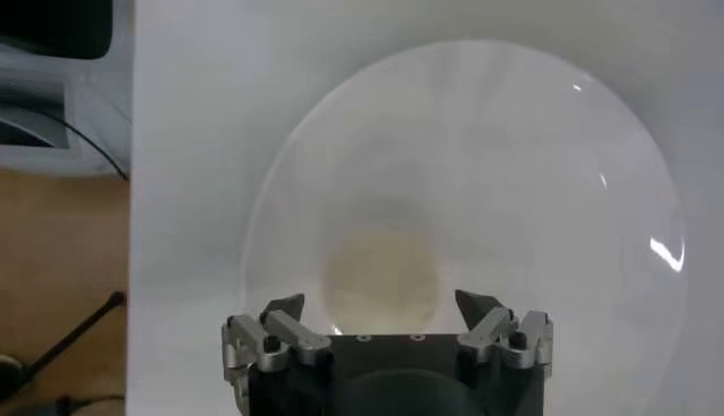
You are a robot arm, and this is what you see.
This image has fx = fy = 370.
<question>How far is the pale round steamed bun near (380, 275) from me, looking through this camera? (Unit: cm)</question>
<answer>about 26.0 centimetres</answer>
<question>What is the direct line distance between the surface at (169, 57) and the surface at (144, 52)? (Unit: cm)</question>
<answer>about 1.5 centimetres</answer>
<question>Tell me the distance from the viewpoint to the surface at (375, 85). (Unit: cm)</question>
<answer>about 23.4 centimetres</answer>
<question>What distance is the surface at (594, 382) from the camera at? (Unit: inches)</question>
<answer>about 11.1 inches</answer>
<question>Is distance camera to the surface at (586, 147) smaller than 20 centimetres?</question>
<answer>no</answer>
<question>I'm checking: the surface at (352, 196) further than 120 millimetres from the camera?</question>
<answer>yes</answer>
